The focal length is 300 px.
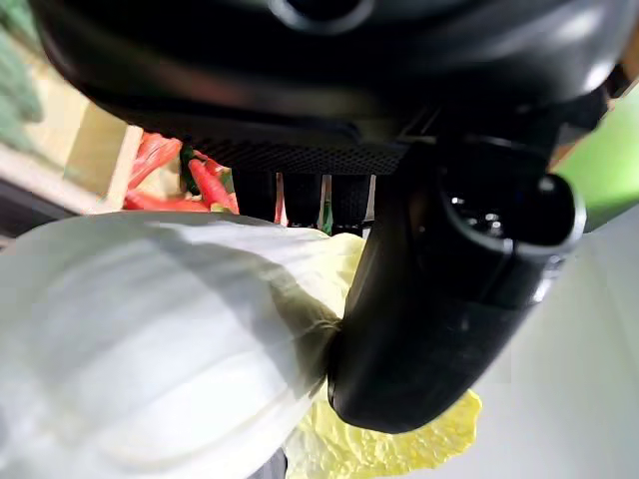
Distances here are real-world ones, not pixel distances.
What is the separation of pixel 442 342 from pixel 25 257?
0.107 metres

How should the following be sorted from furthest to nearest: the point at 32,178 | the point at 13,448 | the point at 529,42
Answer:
the point at 32,178 → the point at 13,448 → the point at 529,42

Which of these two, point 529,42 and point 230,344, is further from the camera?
point 230,344

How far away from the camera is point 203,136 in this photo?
0.217 ft

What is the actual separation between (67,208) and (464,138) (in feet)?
1.151

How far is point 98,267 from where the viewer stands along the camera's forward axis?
0.253 ft

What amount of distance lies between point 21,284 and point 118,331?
0.102ft

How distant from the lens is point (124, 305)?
2.86 inches

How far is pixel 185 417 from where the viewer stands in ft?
0.228

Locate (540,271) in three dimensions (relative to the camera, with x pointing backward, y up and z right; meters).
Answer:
(-0.051, -0.003, 0.035)

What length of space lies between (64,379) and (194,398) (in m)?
0.027

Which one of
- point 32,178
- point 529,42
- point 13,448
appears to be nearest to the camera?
point 529,42

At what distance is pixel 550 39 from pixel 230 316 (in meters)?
0.082

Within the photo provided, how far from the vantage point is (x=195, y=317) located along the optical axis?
77 millimetres

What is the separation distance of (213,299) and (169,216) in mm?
33

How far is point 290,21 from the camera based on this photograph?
0.039 meters

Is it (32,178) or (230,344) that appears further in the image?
(32,178)

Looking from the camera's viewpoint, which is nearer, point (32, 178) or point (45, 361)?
point (45, 361)

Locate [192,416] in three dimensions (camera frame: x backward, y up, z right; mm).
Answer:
(-70, -38, -33)

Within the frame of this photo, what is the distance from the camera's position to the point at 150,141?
0.389 meters

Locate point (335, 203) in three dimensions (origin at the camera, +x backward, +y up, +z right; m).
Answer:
(-0.130, 0.021, 0.001)

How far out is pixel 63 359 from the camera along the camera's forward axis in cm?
6.6

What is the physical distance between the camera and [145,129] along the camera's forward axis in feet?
0.205
